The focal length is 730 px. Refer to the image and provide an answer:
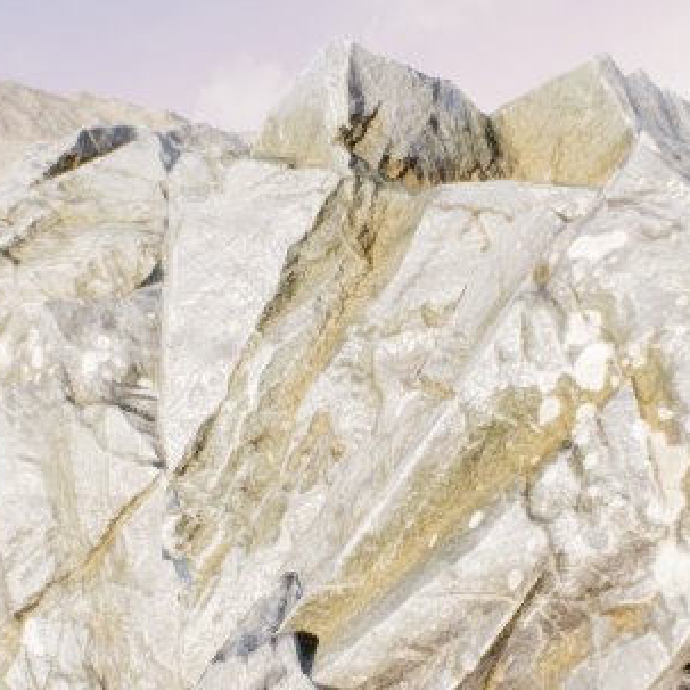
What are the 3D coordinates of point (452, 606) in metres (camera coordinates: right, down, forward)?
(1.17, 2.87, 7.65)

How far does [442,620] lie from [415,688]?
90 cm

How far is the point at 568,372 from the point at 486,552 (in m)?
2.26

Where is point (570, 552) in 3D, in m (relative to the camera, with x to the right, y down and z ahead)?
(2.29, 2.12, 7.20)

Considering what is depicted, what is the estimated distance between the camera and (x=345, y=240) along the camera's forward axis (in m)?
16.4

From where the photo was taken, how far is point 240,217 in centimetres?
1708

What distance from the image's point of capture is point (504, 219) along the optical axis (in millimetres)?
14280

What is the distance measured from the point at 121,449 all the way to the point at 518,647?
10.7 meters

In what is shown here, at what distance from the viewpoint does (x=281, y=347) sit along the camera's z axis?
596 inches

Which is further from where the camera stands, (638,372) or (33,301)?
(33,301)

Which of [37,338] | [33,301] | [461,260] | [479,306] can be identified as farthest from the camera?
[33,301]

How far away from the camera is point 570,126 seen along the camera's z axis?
19.1m

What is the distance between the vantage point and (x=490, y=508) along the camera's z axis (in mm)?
7990

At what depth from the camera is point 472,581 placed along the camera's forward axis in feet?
24.7

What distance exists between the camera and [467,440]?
861 centimetres

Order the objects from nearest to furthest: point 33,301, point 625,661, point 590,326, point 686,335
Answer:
point 625,661 → point 686,335 → point 590,326 → point 33,301

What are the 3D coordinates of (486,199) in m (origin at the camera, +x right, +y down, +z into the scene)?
(2.73, -2.73, 14.61)

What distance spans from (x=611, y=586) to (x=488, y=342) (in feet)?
10.6

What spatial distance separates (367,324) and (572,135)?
27.5 ft

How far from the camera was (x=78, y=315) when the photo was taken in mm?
18767

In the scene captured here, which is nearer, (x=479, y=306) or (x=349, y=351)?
(x=479, y=306)

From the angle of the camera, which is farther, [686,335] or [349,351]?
[349,351]

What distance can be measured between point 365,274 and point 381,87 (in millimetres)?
4811
